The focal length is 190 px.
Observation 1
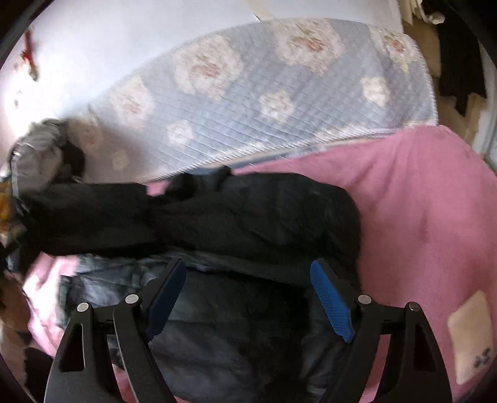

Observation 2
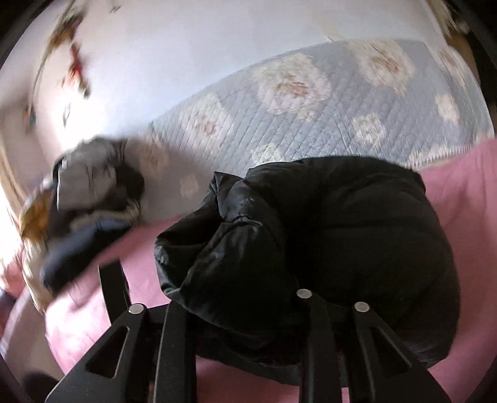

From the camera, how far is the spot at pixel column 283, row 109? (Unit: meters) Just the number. 0.461
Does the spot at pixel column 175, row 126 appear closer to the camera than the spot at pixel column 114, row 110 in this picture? yep
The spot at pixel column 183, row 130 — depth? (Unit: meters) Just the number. 0.592
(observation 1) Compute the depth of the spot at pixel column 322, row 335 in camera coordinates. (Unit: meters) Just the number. 0.135
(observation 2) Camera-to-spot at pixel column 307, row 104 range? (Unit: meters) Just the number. 0.433
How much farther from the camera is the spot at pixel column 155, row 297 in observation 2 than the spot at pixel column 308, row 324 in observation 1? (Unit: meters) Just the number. 0.176
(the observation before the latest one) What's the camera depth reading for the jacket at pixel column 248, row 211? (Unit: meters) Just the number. 0.283
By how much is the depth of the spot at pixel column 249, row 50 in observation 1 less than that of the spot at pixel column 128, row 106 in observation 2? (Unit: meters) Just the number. 0.299
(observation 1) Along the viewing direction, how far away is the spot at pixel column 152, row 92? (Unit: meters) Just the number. 0.472
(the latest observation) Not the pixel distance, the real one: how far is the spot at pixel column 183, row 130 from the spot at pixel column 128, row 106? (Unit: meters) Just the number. 0.432
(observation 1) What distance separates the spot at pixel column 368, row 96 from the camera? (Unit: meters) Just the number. 0.384
